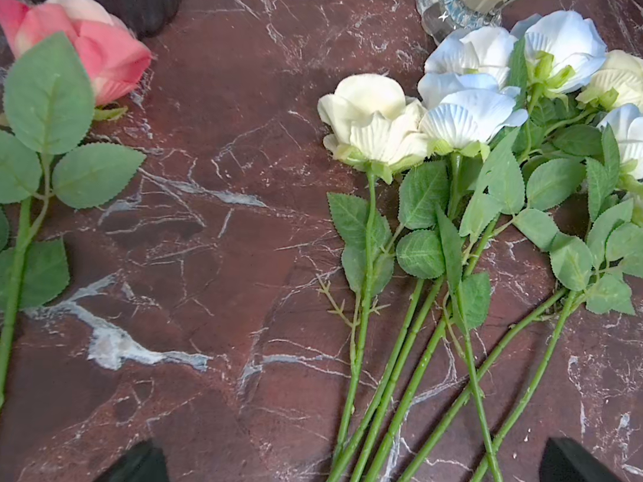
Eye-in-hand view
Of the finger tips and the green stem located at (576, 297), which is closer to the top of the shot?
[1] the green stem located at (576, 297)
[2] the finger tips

[1] the green stem located at (576, 297)

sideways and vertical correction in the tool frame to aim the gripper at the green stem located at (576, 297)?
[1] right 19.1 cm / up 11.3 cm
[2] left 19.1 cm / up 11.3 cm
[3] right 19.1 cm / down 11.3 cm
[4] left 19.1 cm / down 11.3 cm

[3] right 19.1 cm / down 11.3 cm

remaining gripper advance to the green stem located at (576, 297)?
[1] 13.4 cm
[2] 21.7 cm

[2] 21.7 cm

